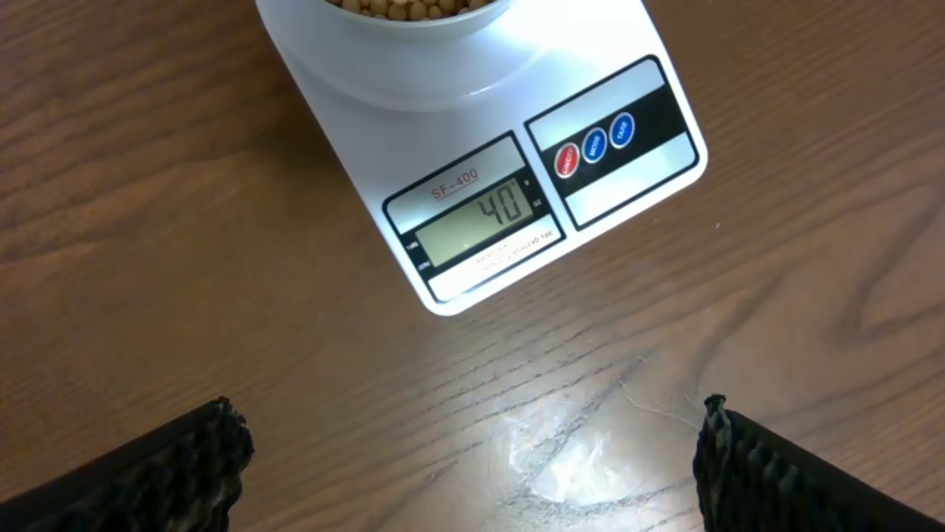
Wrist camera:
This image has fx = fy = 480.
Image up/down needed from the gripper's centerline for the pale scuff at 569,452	Down
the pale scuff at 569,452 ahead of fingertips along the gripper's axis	109 mm
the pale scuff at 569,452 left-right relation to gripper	Right
